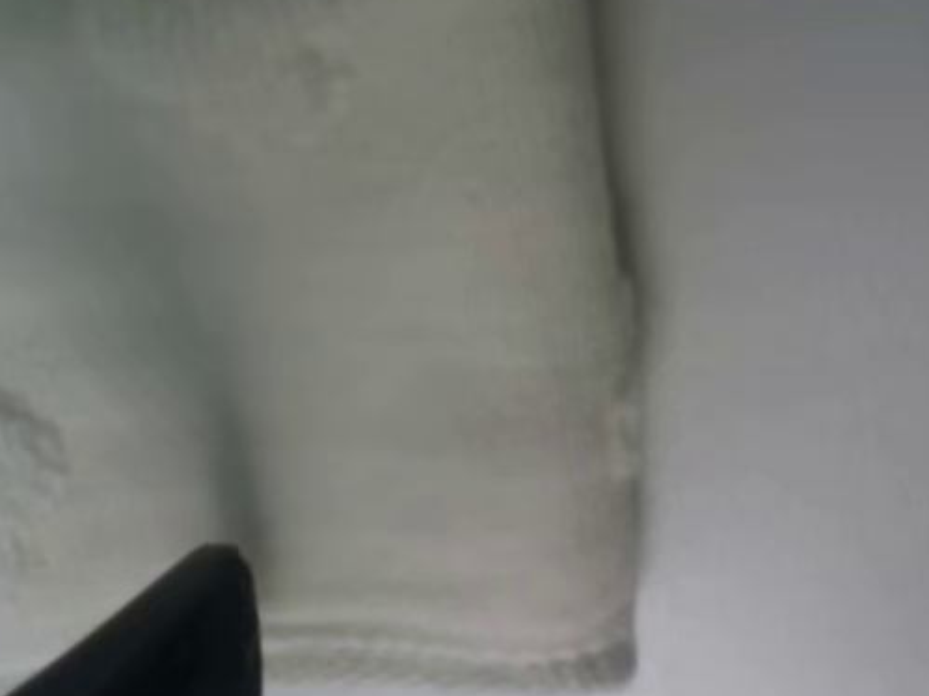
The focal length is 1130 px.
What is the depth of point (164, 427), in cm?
12.9
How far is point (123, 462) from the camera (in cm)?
13.2
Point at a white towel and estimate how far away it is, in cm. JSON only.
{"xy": [328, 45], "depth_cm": 10.7}
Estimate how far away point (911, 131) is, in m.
0.105
